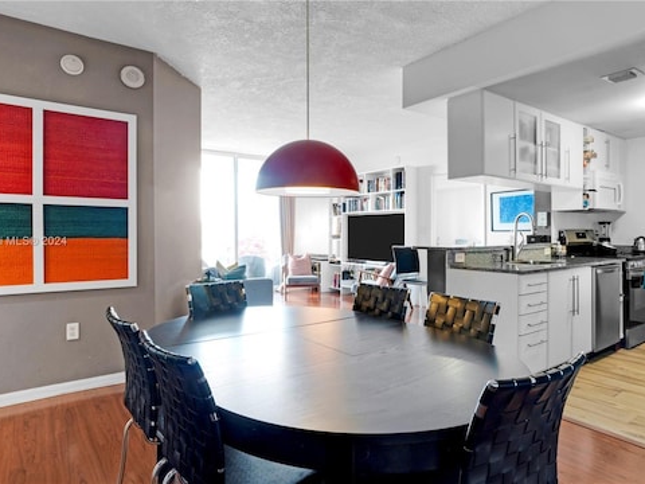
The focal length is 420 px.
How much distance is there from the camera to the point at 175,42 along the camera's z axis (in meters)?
3.14

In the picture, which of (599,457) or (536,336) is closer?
(599,457)

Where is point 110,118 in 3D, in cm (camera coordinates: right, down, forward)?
(-160, -93, 319)

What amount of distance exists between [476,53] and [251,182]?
5.36 metres

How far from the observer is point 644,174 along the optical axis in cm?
482

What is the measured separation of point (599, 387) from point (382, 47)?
9.81ft

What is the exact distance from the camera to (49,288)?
296 cm

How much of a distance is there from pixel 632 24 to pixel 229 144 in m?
5.43

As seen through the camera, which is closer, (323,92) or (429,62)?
(429,62)

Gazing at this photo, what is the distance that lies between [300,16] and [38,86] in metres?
1.88

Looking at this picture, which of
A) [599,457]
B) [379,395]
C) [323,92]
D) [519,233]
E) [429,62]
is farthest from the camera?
[519,233]

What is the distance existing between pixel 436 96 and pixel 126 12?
2.27 meters

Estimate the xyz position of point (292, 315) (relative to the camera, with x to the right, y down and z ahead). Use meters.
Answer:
(-0.17, 0.40, 2.33)

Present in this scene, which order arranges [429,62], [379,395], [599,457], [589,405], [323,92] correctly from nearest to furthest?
[379,395] → [599,457] → [589,405] → [429,62] → [323,92]

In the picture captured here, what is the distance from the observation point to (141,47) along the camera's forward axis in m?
3.28

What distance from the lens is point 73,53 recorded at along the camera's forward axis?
3.05 m

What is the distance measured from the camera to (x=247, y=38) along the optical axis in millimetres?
3080

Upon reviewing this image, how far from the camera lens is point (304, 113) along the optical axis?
5017mm

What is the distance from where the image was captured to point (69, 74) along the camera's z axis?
3042 millimetres

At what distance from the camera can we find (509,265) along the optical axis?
3.45 meters

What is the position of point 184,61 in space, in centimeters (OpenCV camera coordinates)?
(-113, -148, 346)

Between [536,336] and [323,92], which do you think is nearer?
[536,336]

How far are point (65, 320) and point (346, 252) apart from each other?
5113mm
